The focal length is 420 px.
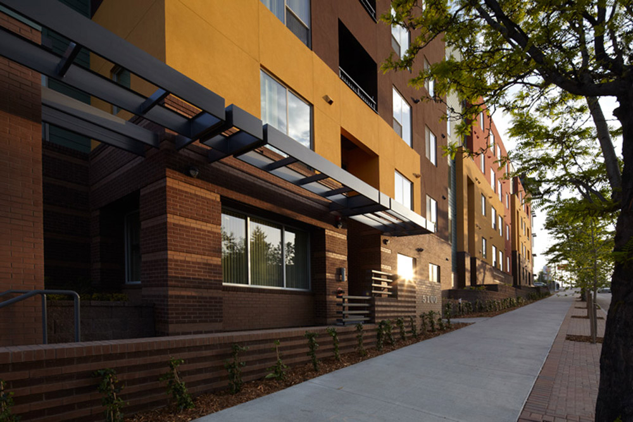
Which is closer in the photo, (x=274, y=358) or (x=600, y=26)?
(x=600, y=26)

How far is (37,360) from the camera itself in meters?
4.54

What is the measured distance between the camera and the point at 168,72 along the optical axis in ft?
19.7

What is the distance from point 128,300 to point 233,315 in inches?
86.1

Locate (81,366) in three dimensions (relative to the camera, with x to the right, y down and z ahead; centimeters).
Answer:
(-270, 179, 489)

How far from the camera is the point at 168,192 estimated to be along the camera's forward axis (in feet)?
25.0

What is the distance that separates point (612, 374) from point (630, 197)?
1922mm

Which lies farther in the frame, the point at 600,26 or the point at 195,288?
the point at 195,288

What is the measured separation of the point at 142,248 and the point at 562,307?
30610 millimetres

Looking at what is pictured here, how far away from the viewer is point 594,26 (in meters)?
5.02

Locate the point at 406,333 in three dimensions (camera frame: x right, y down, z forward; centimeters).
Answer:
(295, 399, 1386)

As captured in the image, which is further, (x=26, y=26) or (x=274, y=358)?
(x=274, y=358)

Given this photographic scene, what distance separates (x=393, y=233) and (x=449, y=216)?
1455cm

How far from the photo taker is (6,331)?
548 cm

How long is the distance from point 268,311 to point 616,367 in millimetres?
7253

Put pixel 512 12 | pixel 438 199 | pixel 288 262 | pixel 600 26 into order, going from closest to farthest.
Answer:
1. pixel 600 26
2. pixel 512 12
3. pixel 288 262
4. pixel 438 199

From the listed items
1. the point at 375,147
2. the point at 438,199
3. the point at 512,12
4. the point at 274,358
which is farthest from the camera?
the point at 438,199

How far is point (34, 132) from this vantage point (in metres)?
6.09

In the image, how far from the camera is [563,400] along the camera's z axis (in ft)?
21.7

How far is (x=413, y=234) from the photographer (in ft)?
50.1

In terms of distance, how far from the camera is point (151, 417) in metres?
5.38

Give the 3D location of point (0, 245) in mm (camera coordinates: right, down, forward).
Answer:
(-4150, 457, 5570)

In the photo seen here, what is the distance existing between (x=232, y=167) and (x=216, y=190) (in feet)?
2.44
